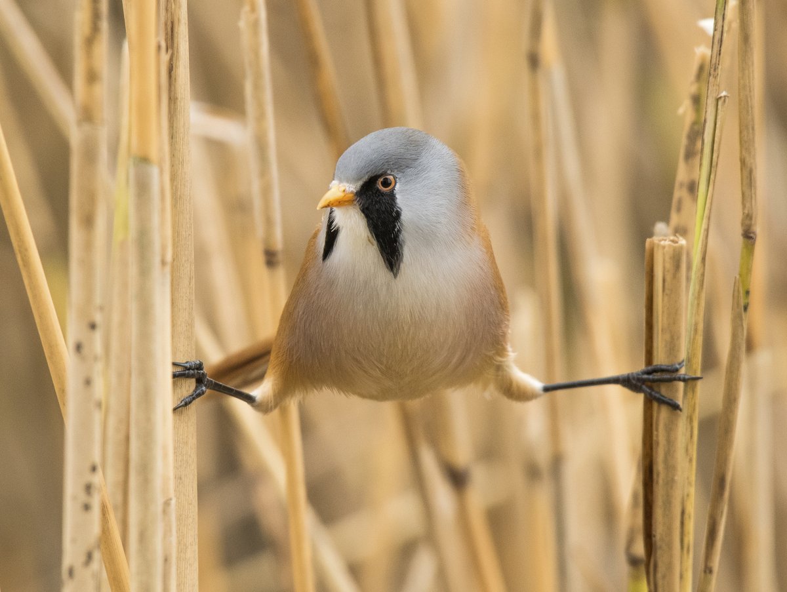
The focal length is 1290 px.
Can you tell how much farther the camera is from the spot at pixel (344, 269) than from the spot at pixel (145, 438) (cm)?
6.0cm
What's the length of the vector from the spot at pixel (145, 438) to the bird at (397, 293) (cm)?
7.8cm
Measure the straight-line distance from the spot at pixel (344, 269) to the spot at pixel (359, 182). In cm, please.
2.2cm
Determine whether the spot at pixel (359, 182) is located at a distance greater than 10cm from the camera.
yes
Tell me the distance from the viewpoint to the bird. In cm, please.
29.5cm
